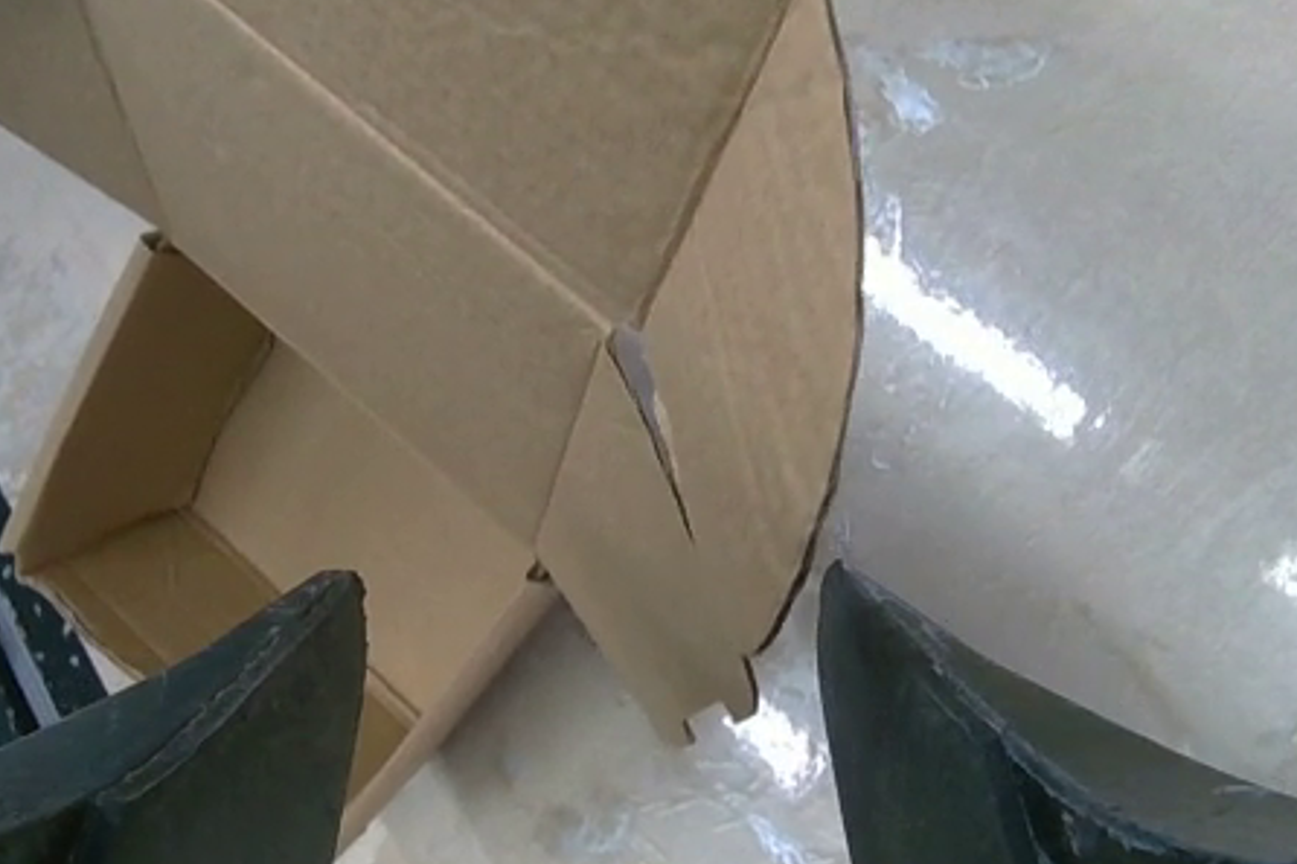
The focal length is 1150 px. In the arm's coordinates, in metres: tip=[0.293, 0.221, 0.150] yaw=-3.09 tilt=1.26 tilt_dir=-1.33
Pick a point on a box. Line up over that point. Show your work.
Box: pixel (460, 80)
Spot straight below the gripper: (900, 697)
Offset right in the picture ≈ 0.015 m (measured in the arm's xy plane; from this camera angle, the point appears left of the landing spot)
Offset up in the picture ≈ 0.043 m
Picture right, in the arm's axes = (cos(yaw), sin(yaw)) = (cos(-3.09), sin(-3.09)) = (-0.999, -0.052)
Picture up, in the arm's axes = (-sin(yaw), cos(yaw)) = (0.052, -0.999)
Move = offset right · picture right + offset up · picture up = 0.015 · (-0.999, -0.052) + 0.043 · (0.052, -0.999) = (-0.013, -0.044) m
New position = tip + move = (0.293, 0.221) + (-0.013, -0.044) = (0.280, 0.177) m
Distance to move = √((-0.013)² + (-0.044)²) = 0.046 m
Lined up before the move (within 0.02 m)? 0.046 ≥ 0.02, so no
